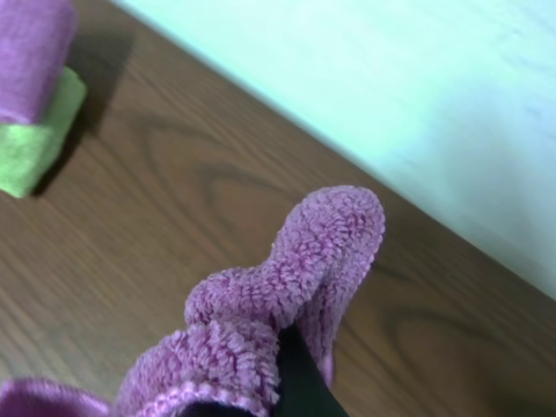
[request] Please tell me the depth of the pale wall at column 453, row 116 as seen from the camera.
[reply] 0.30 m
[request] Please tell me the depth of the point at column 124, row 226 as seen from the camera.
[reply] 0.32 m
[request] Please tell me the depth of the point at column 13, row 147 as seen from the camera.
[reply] 0.30 m
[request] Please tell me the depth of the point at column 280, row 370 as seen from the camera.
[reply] 0.07 m
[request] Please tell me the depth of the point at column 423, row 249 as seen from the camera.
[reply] 0.35 m
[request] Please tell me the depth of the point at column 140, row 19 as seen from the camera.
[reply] 0.43 m
